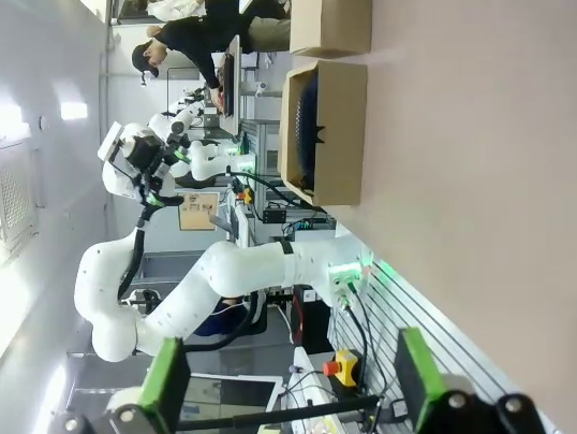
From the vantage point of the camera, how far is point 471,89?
1.216ft

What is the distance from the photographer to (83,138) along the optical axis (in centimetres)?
440.9

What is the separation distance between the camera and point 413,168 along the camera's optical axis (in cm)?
49.6

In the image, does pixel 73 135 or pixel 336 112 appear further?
pixel 73 135

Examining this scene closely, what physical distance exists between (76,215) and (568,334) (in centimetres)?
477.1

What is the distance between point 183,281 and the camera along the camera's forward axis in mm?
900

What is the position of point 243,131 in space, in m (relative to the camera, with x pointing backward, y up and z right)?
(-2.685, 0.606, -0.311)

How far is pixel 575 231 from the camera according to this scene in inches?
9.95

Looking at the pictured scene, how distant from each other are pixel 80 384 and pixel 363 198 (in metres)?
3.701

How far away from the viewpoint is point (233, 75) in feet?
7.238

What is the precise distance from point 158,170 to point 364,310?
56.3 cm

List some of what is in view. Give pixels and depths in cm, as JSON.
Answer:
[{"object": "closed box", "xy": [333, 11], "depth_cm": 54.8}]

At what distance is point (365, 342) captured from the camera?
89.5 cm

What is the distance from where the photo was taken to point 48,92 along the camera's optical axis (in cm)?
320.9

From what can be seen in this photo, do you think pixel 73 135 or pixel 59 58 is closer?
pixel 59 58

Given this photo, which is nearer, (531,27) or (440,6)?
(531,27)

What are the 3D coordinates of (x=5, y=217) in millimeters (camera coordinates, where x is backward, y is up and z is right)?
(-2402, 27, -2152)

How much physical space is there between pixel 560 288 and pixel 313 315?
2108mm
